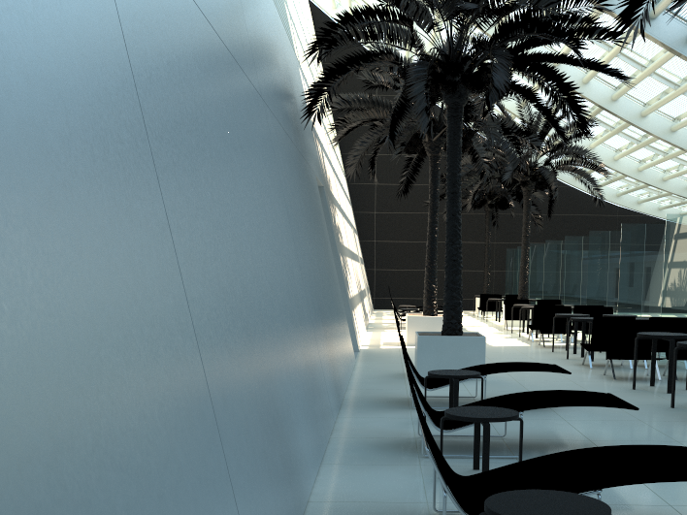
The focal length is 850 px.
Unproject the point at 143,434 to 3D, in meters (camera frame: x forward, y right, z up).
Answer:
(2.56, -0.61, -0.54)

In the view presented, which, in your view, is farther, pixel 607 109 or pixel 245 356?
pixel 607 109

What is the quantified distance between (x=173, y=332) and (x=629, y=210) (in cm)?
3635

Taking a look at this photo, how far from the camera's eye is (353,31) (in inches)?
462

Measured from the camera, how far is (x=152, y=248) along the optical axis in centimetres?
321

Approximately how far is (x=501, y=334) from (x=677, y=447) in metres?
17.3

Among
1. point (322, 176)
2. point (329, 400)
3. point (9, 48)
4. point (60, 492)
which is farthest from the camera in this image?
point (322, 176)

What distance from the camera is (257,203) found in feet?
21.2

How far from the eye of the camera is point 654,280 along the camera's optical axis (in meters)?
16.9

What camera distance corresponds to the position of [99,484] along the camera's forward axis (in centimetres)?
212

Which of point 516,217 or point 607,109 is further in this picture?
point 516,217

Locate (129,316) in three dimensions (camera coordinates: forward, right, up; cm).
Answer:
(272, -68, -19)

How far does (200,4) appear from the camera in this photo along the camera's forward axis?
19.3 ft

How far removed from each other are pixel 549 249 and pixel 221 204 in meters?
22.5

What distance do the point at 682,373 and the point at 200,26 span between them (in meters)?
10.4

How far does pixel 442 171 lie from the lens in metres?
37.5

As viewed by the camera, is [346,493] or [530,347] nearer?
[346,493]

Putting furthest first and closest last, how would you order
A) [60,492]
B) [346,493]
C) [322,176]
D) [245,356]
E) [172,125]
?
[322,176] → [346,493] → [245,356] → [172,125] → [60,492]

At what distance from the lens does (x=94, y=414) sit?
2219mm

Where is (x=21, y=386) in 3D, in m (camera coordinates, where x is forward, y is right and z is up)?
(1.85, -0.70, -0.28)

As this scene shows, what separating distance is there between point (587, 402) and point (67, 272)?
563 centimetres

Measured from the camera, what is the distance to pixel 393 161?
123ft

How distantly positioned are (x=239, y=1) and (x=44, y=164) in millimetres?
6504
